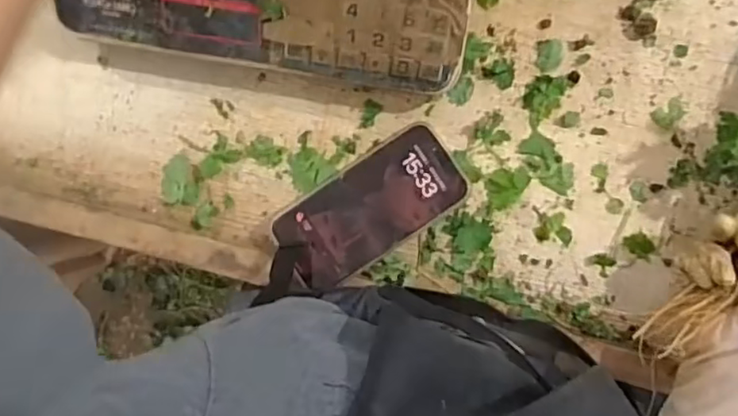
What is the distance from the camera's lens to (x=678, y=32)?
1.701ft

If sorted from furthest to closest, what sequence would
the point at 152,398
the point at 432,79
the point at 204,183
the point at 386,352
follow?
the point at 204,183 > the point at 432,79 > the point at 386,352 > the point at 152,398

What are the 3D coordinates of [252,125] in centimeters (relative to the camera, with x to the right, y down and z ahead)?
(-10.3, -7.3, 55.4)

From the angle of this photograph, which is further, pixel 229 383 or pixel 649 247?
pixel 649 247

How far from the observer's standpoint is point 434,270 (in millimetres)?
548

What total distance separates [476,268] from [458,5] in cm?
22.1

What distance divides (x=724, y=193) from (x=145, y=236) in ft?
1.630

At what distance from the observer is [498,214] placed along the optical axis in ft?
1.773

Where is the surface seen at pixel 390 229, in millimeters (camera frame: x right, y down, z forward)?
(18, 18, 525)

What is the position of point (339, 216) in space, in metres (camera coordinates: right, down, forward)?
(-0.025, 0.007, 0.525)

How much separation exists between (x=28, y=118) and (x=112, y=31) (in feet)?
0.431

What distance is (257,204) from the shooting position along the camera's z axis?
558 mm

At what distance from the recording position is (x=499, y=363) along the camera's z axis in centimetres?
39.6

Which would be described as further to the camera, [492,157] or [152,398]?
[492,157]

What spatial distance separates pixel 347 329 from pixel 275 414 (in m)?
0.092

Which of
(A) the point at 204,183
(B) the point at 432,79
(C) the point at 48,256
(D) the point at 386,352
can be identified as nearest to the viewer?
(D) the point at 386,352

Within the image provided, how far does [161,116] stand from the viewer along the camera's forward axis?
1.853 feet

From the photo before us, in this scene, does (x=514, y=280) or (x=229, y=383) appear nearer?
(x=229, y=383)

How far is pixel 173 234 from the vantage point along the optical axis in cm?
54.6

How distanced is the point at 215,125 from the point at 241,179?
0.053 m

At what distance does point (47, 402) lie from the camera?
257 millimetres

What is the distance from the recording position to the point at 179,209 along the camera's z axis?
1.835ft

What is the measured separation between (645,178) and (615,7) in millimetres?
145
